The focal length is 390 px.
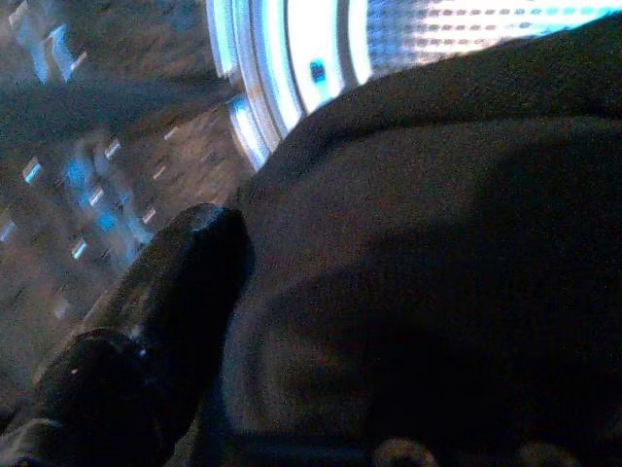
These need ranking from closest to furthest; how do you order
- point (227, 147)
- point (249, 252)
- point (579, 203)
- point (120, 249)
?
point (579, 203), point (249, 252), point (120, 249), point (227, 147)

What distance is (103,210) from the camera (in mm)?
320

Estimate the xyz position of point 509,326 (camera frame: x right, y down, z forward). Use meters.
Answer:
(0.031, 0.015, 0.061)

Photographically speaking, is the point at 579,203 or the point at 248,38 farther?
the point at 248,38

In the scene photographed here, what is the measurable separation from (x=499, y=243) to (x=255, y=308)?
1.70 inches

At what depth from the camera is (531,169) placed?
0.208ft

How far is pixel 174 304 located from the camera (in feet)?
0.217

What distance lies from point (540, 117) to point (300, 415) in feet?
0.214

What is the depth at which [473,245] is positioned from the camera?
0.206 feet

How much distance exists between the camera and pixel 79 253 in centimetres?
29.5

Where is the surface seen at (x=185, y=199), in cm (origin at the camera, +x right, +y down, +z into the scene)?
(-12.8, -3.1, 39.9)

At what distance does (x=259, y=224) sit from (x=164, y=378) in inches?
1.51

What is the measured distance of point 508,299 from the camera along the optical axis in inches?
2.40

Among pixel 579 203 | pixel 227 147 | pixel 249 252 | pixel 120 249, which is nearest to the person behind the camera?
pixel 579 203

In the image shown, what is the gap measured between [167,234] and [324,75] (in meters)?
0.407

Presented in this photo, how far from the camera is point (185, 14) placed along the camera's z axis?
1.289 feet

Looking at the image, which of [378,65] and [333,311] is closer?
[333,311]

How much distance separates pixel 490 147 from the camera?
0.220 ft

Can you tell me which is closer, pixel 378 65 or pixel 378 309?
pixel 378 309

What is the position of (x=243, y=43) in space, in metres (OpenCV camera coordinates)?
(-0.073, -0.202, 0.425)

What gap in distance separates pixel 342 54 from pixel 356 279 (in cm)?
42.2

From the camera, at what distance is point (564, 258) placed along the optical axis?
2.36 inches
